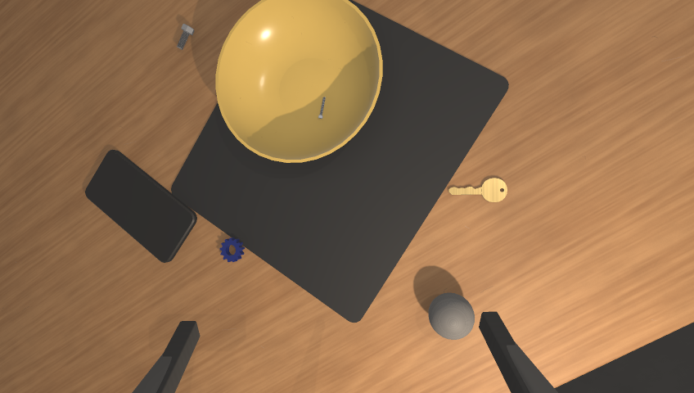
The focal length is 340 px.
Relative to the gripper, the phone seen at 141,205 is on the left.
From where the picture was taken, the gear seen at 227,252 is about 0.398 metres away.
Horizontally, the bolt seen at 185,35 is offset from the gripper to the left.
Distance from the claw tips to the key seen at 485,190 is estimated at 0.267 metres.
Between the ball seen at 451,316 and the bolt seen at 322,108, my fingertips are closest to the ball.
